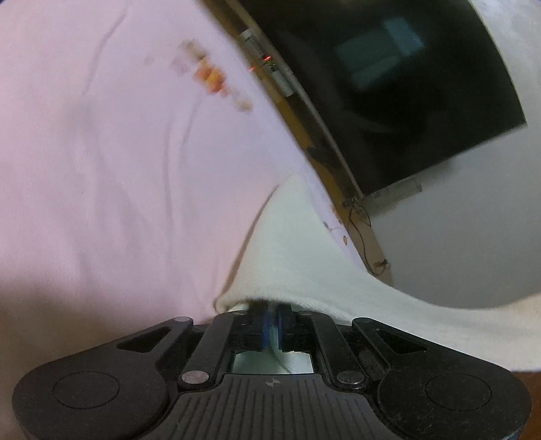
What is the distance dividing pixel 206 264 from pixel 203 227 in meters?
0.020

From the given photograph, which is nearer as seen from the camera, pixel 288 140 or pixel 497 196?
pixel 288 140

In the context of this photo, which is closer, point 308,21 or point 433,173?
point 308,21

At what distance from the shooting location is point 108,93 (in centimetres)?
10.8

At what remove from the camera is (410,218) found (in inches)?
40.82

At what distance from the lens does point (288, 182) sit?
25.6 cm

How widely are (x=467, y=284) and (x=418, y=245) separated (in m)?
0.399

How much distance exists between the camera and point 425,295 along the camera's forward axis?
1157mm

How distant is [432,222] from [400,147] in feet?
1.607

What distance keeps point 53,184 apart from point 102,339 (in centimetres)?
5.9

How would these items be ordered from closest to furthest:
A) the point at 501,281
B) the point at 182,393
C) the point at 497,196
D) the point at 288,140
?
the point at 182,393, the point at 288,140, the point at 497,196, the point at 501,281

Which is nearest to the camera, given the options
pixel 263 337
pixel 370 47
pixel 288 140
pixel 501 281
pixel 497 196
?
pixel 263 337

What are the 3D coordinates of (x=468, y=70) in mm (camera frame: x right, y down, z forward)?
(576, -458, 527)

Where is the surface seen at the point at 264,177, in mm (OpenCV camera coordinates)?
(-5, -36, 224)

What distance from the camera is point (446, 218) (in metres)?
0.985

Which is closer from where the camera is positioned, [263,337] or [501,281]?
[263,337]

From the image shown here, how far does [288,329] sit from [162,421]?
0.066m

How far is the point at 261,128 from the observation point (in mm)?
266

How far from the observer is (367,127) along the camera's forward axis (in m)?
0.724

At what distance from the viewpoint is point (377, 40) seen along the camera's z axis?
1.935 feet

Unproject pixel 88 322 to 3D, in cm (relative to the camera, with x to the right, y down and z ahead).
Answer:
(-6.2, 3.3, 6.9)

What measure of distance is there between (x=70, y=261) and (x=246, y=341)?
0.233 feet

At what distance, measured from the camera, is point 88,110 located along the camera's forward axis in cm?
9.5
